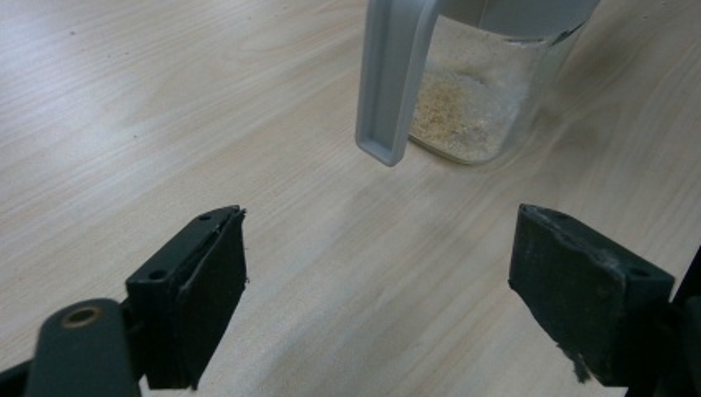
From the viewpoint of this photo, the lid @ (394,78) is 4.9 in away.
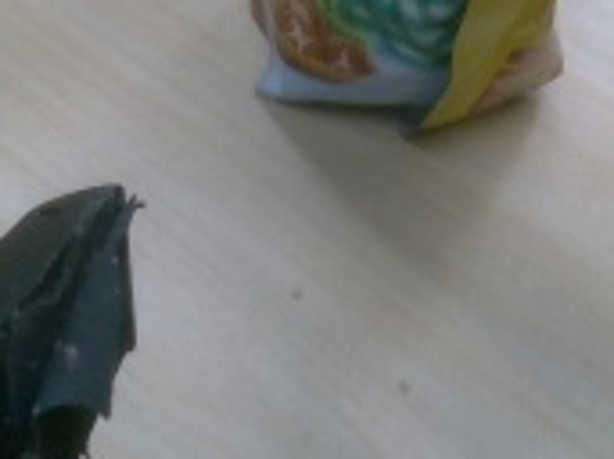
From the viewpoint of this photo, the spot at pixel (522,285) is 6.8 in away.
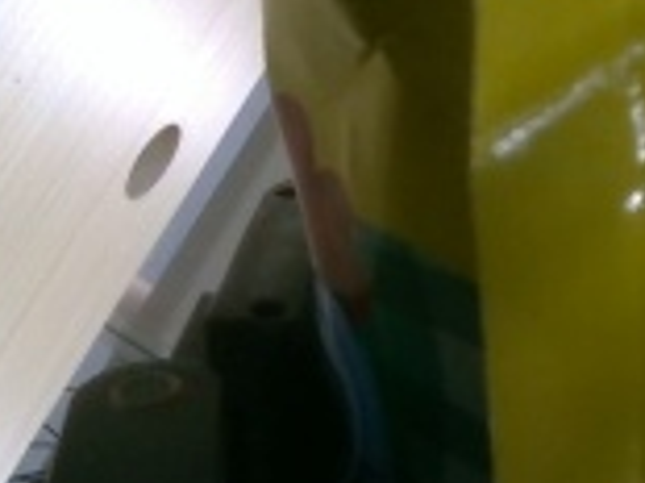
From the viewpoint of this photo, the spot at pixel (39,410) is 24.1 in away.
